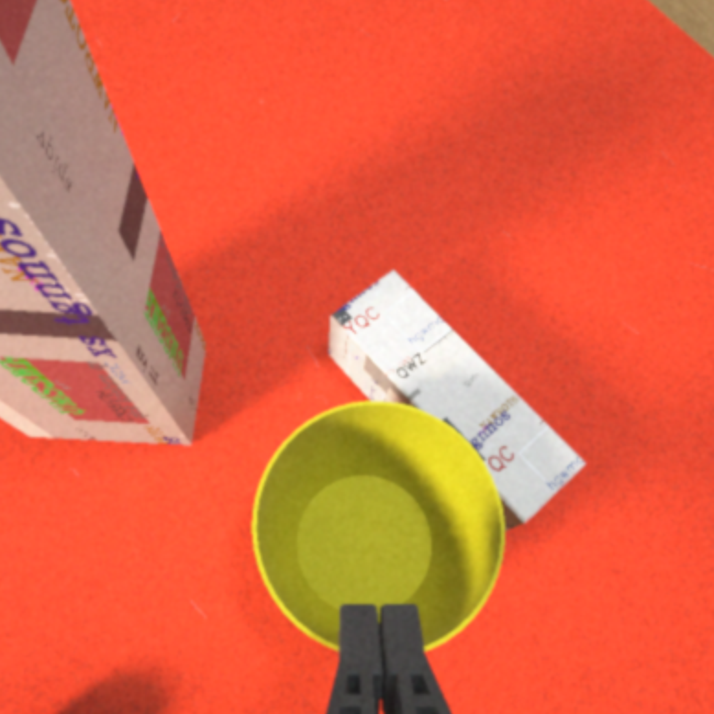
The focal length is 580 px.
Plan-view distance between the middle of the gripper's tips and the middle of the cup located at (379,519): 2.7 cm
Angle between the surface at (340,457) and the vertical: 17 deg
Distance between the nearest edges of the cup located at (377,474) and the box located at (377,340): 0.5 cm
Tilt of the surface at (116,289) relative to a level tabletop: 90 deg
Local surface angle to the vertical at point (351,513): 90 deg
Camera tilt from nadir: 25 deg
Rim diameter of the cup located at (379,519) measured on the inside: 6.7 cm
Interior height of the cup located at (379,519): 5.2 cm
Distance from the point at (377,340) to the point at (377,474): 5.0 cm
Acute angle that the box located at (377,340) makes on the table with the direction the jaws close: 49 deg
